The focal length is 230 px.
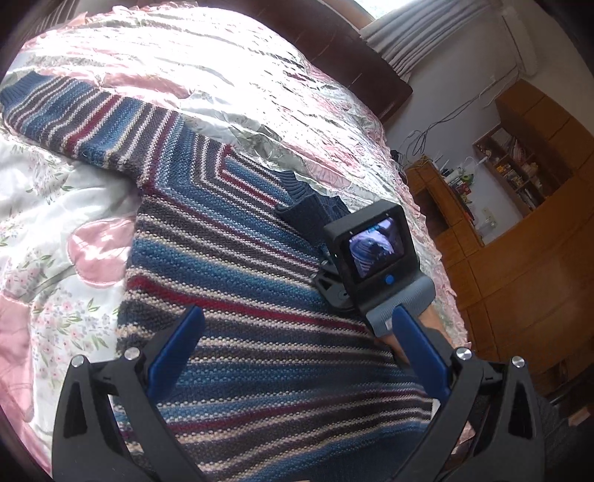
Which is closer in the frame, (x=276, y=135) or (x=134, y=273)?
(x=134, y=273)

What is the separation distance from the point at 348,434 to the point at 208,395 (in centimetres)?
17.2

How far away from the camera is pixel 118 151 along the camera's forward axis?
7.11 inches

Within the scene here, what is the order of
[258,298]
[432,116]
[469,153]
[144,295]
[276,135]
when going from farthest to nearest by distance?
1. [469,153]
2. [432,116]
3. [276,135]
4. [258,298]
5. [144,295]

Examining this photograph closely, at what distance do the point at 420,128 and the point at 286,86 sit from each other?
1.732m

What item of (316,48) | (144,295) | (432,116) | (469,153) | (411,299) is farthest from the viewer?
(469,153)

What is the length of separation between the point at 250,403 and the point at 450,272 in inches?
74.84

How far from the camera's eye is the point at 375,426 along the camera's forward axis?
0.213 meters

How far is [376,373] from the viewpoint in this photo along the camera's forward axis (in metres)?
0.272

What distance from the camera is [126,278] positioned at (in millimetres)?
146

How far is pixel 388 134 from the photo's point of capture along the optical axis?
1884 millimetres

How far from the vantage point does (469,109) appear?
61.83 inches

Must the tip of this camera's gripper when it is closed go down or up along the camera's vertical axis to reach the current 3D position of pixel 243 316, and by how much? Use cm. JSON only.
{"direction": "down", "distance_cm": 3.6}

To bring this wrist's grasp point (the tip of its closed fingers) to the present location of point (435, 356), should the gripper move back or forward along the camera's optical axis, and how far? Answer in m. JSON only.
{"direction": "back", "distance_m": 0.056}

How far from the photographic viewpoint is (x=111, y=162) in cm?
17.0

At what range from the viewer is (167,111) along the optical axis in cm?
26.0

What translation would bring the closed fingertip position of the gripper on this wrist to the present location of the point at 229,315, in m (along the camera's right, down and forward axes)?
(-0.063, 0.032, 0.068)

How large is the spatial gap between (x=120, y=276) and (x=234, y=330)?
0.374 feet

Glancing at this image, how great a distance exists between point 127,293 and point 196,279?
7.0 centimetres

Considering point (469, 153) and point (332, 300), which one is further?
point (469, 153)

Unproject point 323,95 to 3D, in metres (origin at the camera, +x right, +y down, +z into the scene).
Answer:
(0.137, -0.816, 1.058)

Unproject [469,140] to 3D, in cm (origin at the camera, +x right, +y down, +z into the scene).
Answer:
(197.1, -119.3, 187.9)

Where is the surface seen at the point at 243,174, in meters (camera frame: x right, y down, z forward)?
(-0.089, -0.112, 0.352)

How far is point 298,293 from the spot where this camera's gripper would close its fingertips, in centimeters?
15.0

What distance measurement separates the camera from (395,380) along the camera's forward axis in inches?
11.29

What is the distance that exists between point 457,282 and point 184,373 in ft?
6.281

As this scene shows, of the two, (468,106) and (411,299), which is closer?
(411,299)
